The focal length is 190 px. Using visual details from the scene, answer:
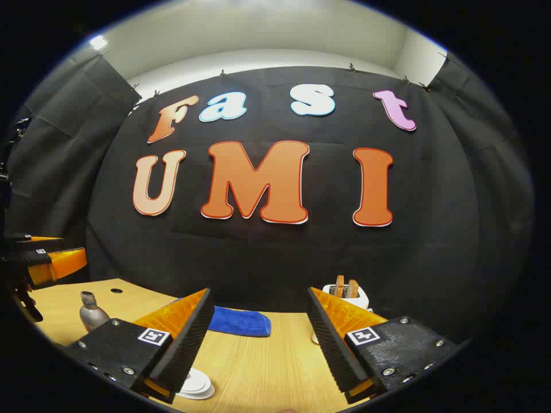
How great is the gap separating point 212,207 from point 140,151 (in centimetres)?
50.8

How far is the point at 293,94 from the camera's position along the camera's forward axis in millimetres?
619

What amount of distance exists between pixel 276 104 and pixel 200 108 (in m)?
0.34

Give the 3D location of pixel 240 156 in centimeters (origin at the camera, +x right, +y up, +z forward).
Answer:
(-11.2, 18.8, 57.4)

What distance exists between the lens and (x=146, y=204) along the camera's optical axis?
580mm

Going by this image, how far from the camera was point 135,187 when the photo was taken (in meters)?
0.60

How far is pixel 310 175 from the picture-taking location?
0.54 m

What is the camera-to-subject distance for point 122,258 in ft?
1.80

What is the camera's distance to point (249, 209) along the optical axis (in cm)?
54.8

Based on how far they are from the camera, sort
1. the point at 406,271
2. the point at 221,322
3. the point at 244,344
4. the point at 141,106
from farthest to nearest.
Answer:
the point at 141,106
the point at 406,271
the point at 221,322
the point at 244,344

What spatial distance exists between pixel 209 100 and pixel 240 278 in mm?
838

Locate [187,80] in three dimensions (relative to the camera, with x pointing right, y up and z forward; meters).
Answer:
(-0.499, 0.880, 0.753)

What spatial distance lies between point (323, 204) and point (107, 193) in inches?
37.40

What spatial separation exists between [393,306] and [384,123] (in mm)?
782

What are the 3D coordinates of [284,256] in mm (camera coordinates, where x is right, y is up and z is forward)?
(31, -171, 534)

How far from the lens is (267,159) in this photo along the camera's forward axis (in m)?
0.56

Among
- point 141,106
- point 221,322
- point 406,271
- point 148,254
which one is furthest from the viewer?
point 141,106

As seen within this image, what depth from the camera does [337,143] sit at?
1.794 ft

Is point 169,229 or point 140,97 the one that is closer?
point 169,229

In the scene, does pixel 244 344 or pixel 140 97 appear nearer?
pixel 244 344

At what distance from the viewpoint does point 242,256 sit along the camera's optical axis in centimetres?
54.2

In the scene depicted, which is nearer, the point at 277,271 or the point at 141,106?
the point at 277,271

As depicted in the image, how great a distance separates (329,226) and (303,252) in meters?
0.12
